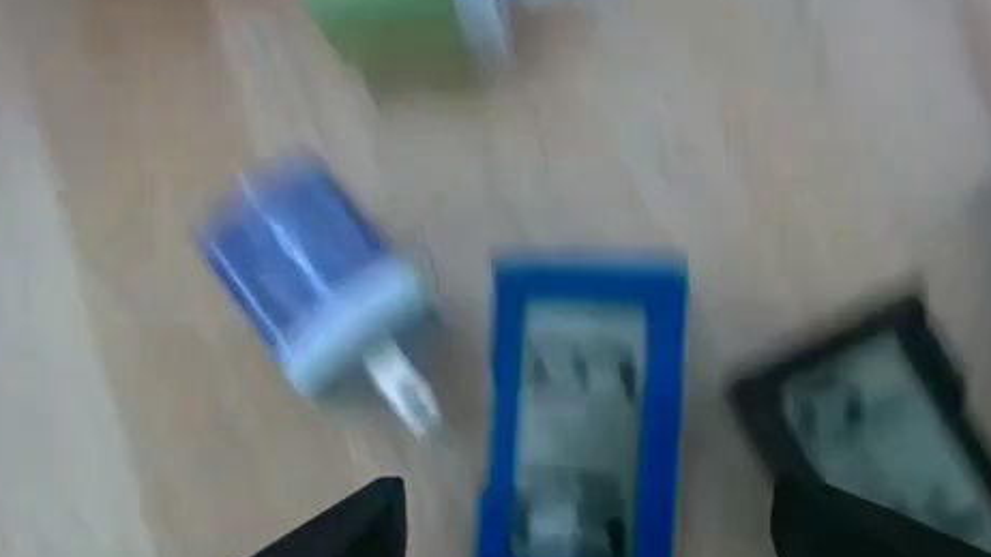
<question>which way in the cam pic up or down so the jaws face the blue-framed block at (586, 277)</question>
<answer>Up.</answer>
<question>Moving forward 1.8 cm along where it's aimed, does the hand stay short of the blue-framed block at (586, 277)? Answer yes or no.</question>
<answer>Yes.</answer>
<question>I'd like to know the vertical offset, gripper frame, from my fingers' line to the small display at (586, 337). I need it in cm.</question>
<answer>Up 1.5 cm.</answer>
